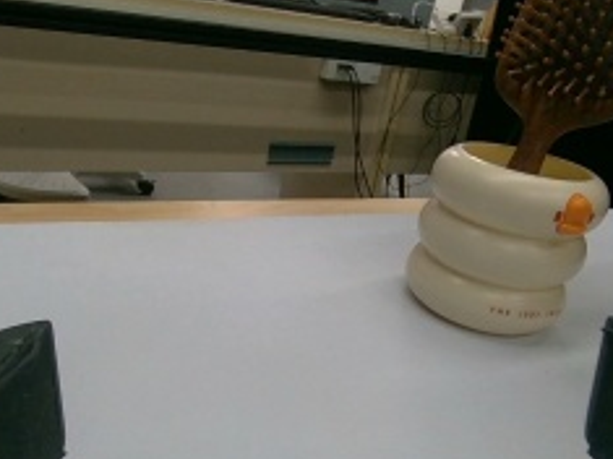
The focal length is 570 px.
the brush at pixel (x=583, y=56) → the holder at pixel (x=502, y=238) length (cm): 11
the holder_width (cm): 10
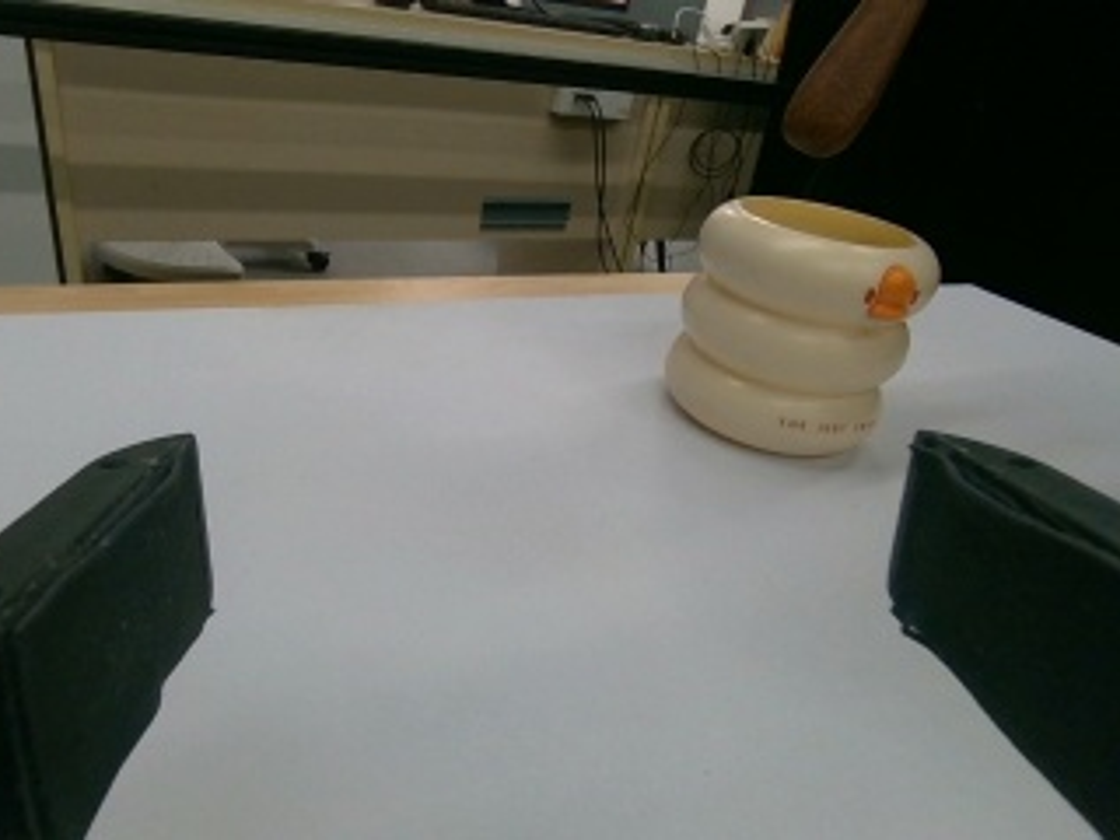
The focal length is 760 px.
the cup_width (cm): 10
